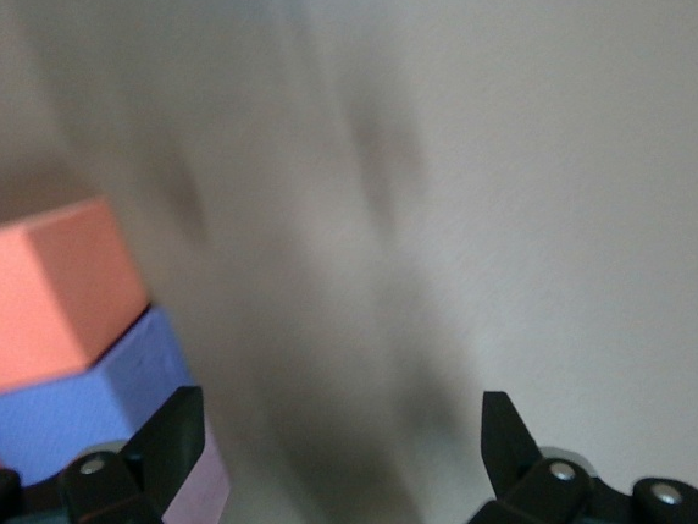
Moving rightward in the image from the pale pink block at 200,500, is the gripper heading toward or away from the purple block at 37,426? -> away from
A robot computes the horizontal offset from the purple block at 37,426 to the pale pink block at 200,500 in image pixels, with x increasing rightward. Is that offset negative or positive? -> positive
